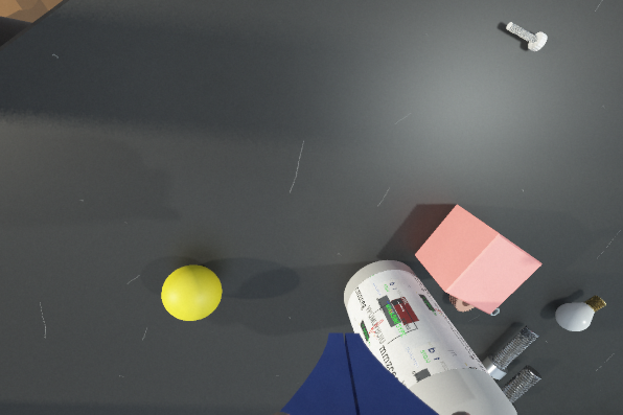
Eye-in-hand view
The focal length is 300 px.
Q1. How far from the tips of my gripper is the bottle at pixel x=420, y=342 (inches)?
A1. I estimate 3.3 inches.

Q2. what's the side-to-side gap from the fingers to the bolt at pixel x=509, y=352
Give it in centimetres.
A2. 20.1 centimetres right, approximately.

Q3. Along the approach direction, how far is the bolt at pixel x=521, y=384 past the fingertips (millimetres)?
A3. About 200 millimetres along the axis.

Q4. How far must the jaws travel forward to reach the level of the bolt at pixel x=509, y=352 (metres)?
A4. 0.187 metres in the pointing direction.

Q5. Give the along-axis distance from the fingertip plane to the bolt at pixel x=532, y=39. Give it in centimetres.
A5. About 10.0 centimetres.

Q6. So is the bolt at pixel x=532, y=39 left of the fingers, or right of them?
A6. Hmm, right.

